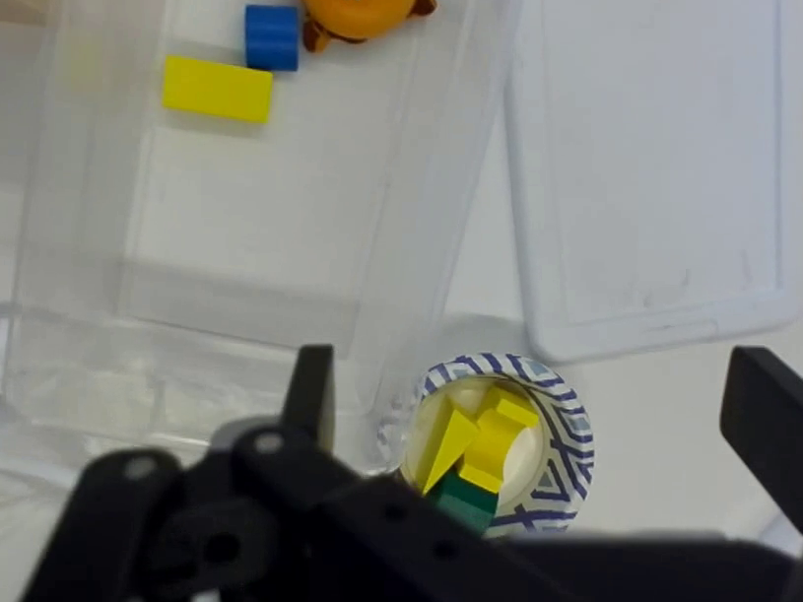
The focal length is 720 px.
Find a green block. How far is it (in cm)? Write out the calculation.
Pixel: (458, 497)
Edge pixels: (438, 483), (493, 517)
Span in pixels = sqrt((493 - 438)^2 + (517 - 483)^2) = 65 px
Physical span ≈ 4.0 cm
Distance from the camera = focal length * physical span / span in pixels = 720 * 4.0 / 65 = 44.3 cm
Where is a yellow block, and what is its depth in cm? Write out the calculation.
Pixel: (209, 88)
Edge pixels: (163, 80), (270, 99)
Span in pixels = sqrt((270 - 163)^2 + (99 - 80)^2) = 109 px
Physical span ≈ 5.8 cm
Distance from the camera = focal length * physical span / span in pixels = 720 * 5.8 / 109 = 38.3 cm
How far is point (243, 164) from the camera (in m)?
0.434
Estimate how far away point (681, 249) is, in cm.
49.9
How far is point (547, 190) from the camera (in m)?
0.472
